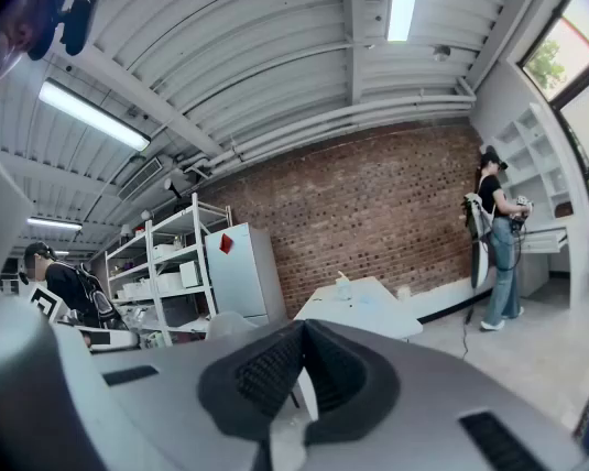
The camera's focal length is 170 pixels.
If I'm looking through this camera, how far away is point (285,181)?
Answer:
The depth is 2.15 m.
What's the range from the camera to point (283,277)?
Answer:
It's 2.03 m away.
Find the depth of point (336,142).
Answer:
Around 2.02 m.
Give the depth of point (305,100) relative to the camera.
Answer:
Around 1.77 m.
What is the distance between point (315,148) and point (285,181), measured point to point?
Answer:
About 0.61 m, straight-line.
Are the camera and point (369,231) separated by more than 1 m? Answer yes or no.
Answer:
Yes.
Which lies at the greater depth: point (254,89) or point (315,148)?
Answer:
The more distant is point (315,148).
